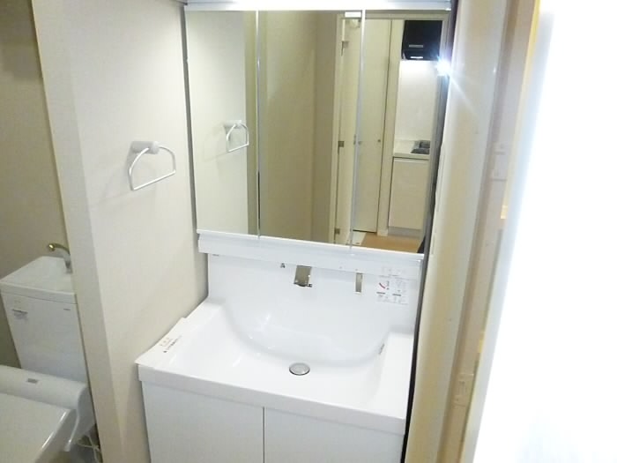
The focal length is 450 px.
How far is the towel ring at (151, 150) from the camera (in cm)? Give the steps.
Edges: (127, 168), (176, 168)
Actual size ≈ 13.0 cm
Size in the image = 176 - 127 = 49 px
Distance from the camera = focal length · actual size / size in the image = 450 · 13.0 / 49 = 119.4 cm
